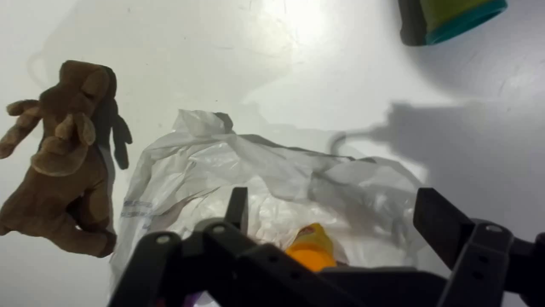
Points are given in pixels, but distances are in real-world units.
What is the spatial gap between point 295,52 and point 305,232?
17.0cm

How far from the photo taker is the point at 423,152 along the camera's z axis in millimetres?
276

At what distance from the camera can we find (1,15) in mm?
356

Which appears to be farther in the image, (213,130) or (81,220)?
(81,220)

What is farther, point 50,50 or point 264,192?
point 50,50

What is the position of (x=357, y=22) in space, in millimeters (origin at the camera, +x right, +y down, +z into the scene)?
(70, -112, 263)

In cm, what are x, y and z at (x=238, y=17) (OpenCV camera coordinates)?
(-3.3, -12.7, 28.7)

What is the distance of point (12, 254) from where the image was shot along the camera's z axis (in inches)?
18.32

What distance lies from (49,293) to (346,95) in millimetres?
511

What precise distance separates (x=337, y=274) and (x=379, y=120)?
0.21 m

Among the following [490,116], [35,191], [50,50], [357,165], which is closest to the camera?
[357,165]

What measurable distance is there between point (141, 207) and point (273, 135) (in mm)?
151

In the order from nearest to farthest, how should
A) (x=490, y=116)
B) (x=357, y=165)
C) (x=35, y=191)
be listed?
(x=357, y=165)
(x=490, y=116)
(x=35, y=191)

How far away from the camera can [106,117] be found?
0.35 metres

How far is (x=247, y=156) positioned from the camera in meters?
0.26

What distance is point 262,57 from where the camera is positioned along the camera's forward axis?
0.29 m

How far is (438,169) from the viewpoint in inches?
10.89

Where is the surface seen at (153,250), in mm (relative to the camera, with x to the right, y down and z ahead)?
(-39, 31, 101)

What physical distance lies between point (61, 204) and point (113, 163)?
0.07 m

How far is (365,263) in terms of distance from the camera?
0.929 ft

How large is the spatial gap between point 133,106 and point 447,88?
1.011ft

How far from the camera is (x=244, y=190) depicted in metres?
0.15

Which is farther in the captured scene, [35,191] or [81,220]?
[81,220]
